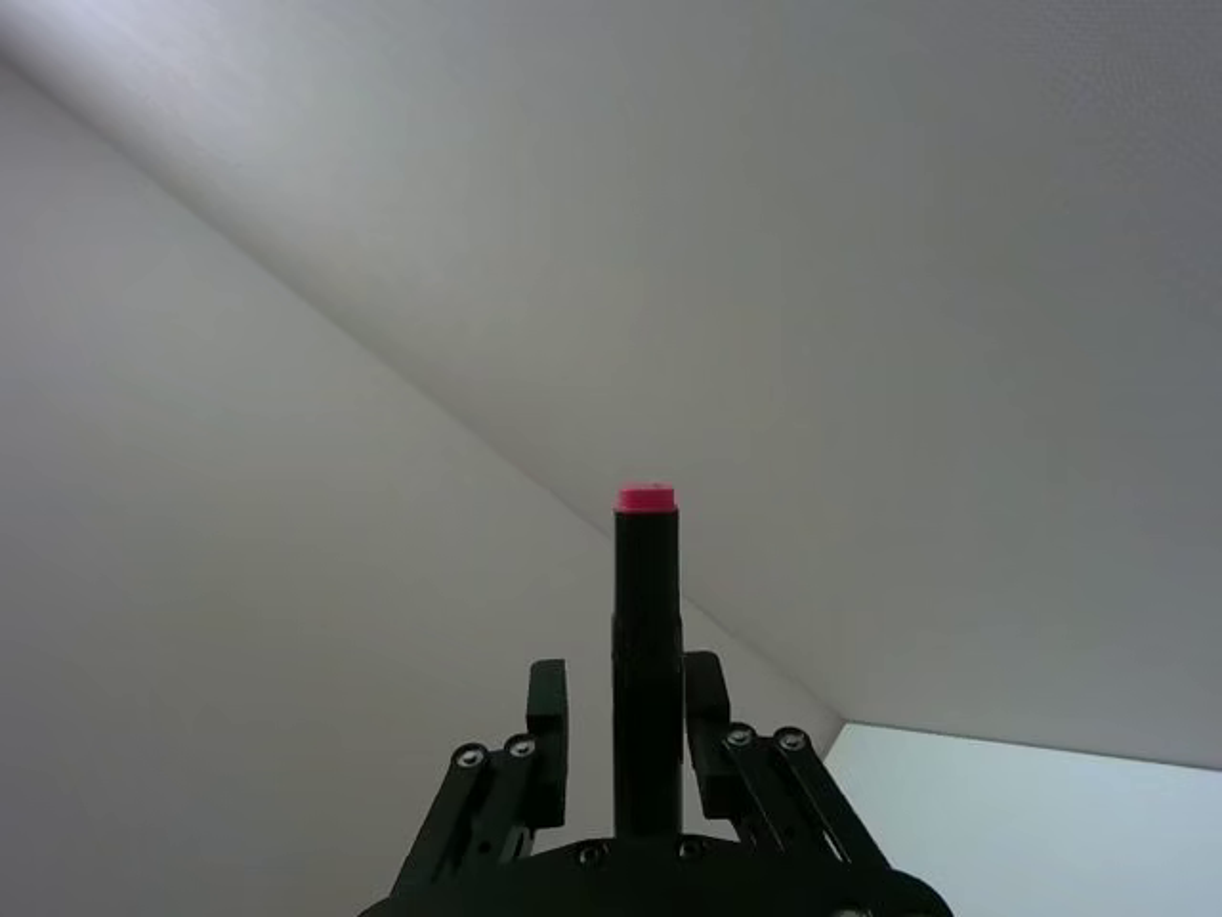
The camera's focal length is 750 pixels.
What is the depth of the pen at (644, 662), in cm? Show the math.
Physical size ≈ 1.4 cm
Opposite edges: (613, 663), (682, 662)
Size in the image = √((682 − 613)² + (663 − 662)²) = 69 px
Depth = focal length × physical size ÷ size in the image = 750 × 1.4 ÷ 69 = 15.2 cm
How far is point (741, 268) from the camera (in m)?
0.341
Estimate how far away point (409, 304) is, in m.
0.675
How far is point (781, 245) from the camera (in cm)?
31.2
